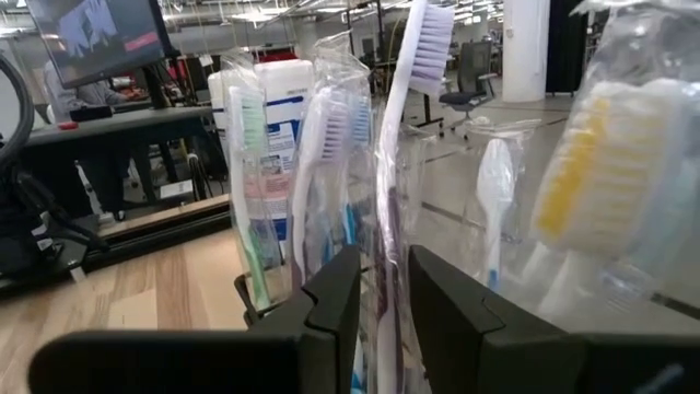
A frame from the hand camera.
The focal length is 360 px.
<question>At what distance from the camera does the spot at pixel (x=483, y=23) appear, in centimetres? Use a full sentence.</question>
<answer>The distance between the lens and the spot at pixel (x=483, y=23) is 530.4 cm.</answer>
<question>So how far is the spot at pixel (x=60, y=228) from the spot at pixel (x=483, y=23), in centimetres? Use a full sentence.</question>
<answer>A straight line from the spot at pixel (x=60, y=228) to the spot at pixel (x=483, y=23) would be 602.2 cm long.</answer>
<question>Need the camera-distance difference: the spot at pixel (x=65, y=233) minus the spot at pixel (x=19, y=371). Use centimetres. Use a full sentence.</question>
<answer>Measured from the camera, the spot at pixel (x=65, y=233) sits behind the spot at pixel (x=19, y=371) by 15.3 cm.</answer>
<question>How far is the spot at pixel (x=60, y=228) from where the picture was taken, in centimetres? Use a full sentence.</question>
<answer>The z-distance from the camera to the spot at pixel (x=60, y=228) is 46.1 cm.</answer>
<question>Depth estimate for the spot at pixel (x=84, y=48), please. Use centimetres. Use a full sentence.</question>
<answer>The spot at pixel (x=84, y=48) appears at a camera distance of 91.3 cm.</answer>
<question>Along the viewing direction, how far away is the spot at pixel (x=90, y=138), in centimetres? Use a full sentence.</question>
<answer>Relative to the camera, the spot at pixel (x=90, y=138) sits at a depth of 79.6 cm.</answer>
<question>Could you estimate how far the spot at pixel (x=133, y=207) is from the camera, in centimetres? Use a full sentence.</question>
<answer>The camera is separated from the spot at pixel (x=133, y=207) by 303.6 cm.</answer>
